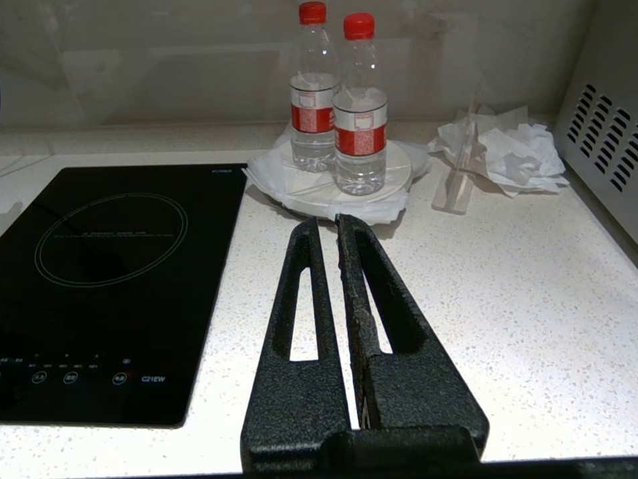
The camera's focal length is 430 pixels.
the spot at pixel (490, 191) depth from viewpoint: 23.9 in
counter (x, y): (537, 300)
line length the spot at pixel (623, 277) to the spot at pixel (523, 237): 4.3 in
